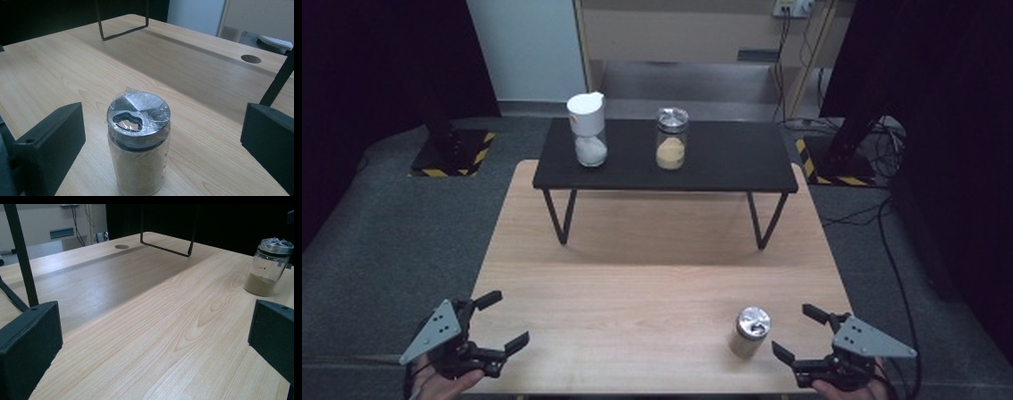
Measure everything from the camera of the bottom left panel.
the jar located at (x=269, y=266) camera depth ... 37.1 cm
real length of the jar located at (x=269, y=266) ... 11.2 cm
